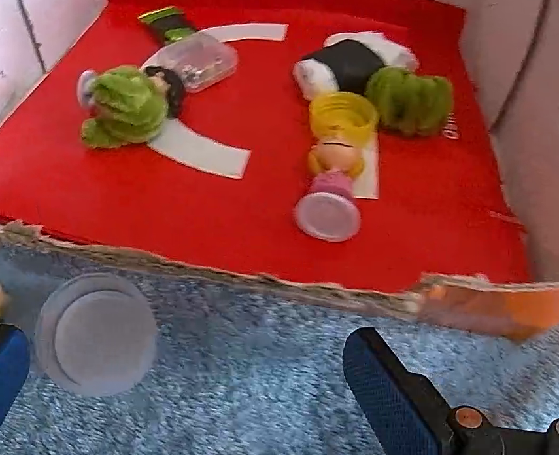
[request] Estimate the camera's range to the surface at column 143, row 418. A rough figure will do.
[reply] Roughly 111 mm
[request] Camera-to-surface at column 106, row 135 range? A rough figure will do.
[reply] Roughly 159 mm
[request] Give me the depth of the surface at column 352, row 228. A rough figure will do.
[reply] Roughly 135 mm
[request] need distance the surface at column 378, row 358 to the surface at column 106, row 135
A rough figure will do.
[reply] Roughly 138 mm
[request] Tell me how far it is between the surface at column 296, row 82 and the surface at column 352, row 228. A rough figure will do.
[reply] Roughly 104 mm
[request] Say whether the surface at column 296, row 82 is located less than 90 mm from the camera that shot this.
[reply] No
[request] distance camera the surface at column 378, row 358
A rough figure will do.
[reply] Roughly 98 mm
